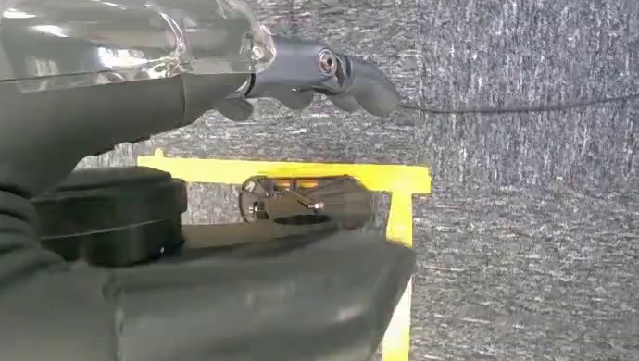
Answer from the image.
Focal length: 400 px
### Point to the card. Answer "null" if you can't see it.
null

